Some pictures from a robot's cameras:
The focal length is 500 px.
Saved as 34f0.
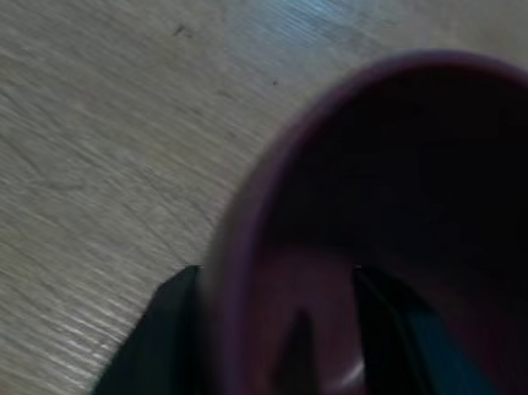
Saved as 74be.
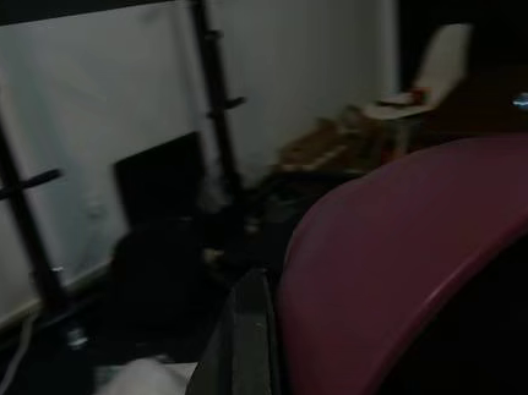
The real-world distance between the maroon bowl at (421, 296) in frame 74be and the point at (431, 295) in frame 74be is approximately 0.1cm.
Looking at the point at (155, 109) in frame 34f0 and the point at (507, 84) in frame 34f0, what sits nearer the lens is the point at (507, 84) in frame 34f0.
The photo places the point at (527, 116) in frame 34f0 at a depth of 10.8cm.
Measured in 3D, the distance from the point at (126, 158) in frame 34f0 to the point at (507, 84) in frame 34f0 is 9.4cm.
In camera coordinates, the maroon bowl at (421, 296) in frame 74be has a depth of 6.0cm.
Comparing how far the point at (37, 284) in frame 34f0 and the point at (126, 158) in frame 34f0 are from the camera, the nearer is the point at (37, 284) in frame 34f0.
